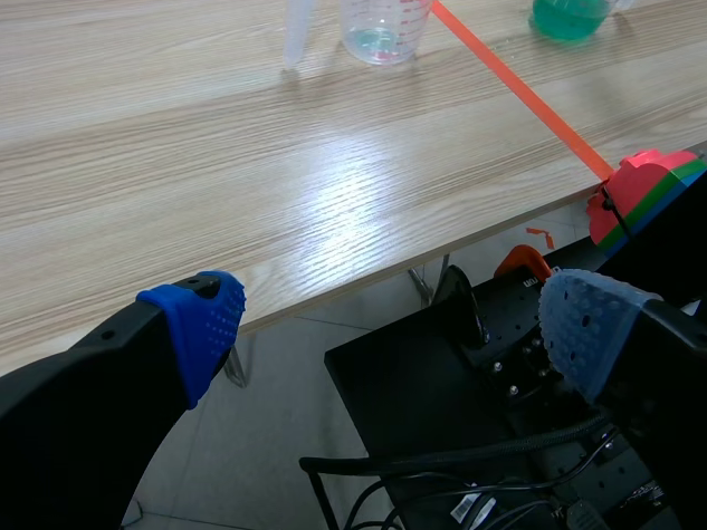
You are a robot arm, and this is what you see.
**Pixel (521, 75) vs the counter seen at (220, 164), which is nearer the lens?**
It looks like the counter seen at (220, 164) is nearer.

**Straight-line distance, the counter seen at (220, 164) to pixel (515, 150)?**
About 24.0 cm, straight-line.

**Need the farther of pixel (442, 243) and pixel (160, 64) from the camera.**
Pixel (160, 64), I'd say.

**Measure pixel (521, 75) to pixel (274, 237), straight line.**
About 30.1 cm.

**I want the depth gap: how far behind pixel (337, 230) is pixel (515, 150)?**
Around 6.3 cm deeper.

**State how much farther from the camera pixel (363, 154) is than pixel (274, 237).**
Approximately 5.0 cm.

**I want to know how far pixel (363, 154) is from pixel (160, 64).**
Looks like 19.9 cm.

